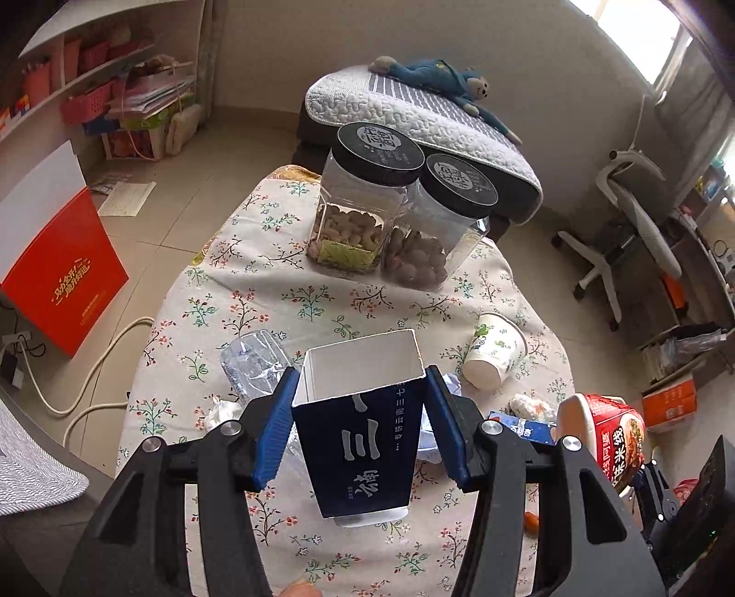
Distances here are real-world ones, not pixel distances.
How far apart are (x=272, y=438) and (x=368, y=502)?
95mm

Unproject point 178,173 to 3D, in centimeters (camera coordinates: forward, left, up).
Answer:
(73.2, 61.6, 43.7)

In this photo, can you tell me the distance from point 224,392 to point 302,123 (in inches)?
20.28

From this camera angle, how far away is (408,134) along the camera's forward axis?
1.547ft

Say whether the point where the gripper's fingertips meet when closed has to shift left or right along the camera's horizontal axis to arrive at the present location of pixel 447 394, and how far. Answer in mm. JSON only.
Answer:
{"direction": "right", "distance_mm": 31}

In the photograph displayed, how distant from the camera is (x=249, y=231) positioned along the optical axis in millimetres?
352

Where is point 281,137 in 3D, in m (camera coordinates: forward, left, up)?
(0.965, 0.321, 0.668)

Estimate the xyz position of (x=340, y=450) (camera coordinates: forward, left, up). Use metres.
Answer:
(0.113, 0.010, -0.064)

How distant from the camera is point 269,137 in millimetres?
951

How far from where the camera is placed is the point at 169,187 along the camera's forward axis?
27.24 inches

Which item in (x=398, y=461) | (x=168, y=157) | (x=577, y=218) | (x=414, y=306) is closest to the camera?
(x=398, y=461)

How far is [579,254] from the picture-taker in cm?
116.2

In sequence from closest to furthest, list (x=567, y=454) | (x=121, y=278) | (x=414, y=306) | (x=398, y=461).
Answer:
(x=567, y=454) → (x=398, y=461) → (x=414, y=306) → (x=121, y=278)

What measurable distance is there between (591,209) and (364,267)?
1.441 metres

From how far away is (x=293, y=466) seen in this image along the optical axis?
0.739ft

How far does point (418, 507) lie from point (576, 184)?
1.542 meters

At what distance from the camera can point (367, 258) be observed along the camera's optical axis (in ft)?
1.120

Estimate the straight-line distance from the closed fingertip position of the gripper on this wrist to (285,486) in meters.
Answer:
0.170

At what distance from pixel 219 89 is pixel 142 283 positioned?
914mm

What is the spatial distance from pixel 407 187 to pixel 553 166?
4.159 feet

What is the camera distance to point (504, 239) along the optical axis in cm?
100.4

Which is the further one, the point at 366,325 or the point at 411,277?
the point at 411,277

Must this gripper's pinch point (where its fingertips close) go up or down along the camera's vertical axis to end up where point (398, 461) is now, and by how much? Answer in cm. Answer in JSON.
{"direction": "down", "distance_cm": 4.2}

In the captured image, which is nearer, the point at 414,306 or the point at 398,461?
the point at 398,461

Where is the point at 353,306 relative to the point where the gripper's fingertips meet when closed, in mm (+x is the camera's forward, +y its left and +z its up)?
(201, 10, 32)

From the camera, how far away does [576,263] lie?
3.739 ft

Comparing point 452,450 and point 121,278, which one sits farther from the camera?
point 121,278
